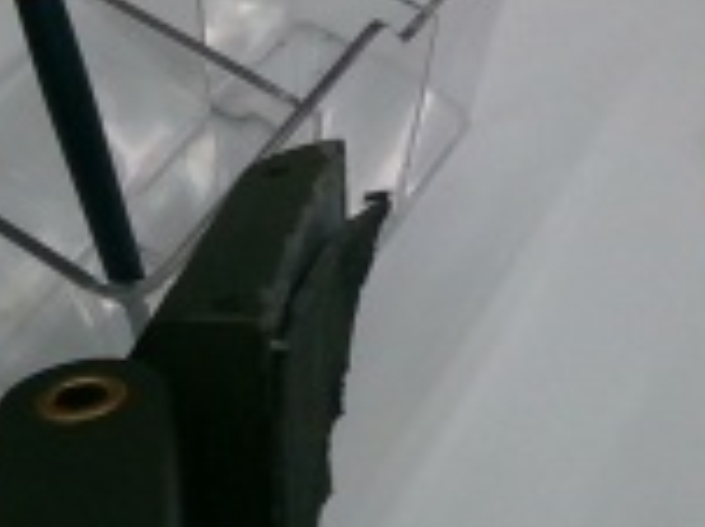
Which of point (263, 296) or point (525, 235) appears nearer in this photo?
point (263, 296)

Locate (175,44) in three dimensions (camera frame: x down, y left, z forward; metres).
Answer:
(-0.036, 0.029, 0.169)

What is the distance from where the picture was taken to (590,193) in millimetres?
269

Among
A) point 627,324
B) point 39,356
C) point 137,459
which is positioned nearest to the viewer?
point 137,459

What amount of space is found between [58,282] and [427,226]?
13.0 cm

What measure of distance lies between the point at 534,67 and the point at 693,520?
132 millimetres

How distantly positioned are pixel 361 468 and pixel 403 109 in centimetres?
8.2

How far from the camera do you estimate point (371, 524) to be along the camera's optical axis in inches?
8.95

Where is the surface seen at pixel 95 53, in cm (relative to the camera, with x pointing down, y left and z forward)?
(-3.8, 4.5, 18.5)

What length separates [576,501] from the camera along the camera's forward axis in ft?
0.758

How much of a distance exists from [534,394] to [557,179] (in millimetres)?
62

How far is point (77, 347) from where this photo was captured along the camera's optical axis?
17.3 centimetres

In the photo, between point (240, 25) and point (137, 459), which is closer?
point (137, 459)

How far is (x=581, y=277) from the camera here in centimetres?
25.7

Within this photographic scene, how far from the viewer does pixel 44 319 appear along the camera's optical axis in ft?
0.559

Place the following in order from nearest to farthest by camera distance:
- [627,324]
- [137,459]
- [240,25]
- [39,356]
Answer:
[137,459]
[39,356]
[240,25]
[627,324]

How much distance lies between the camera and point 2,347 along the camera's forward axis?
210 millimetres

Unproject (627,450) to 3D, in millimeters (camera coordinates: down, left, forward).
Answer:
(44, -65, 237)

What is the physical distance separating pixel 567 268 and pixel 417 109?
0.223 feet

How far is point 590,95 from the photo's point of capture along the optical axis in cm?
28.4

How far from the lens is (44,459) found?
0.066 meters

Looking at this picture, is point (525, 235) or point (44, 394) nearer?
point (44, 394)

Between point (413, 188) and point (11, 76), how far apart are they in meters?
0.105
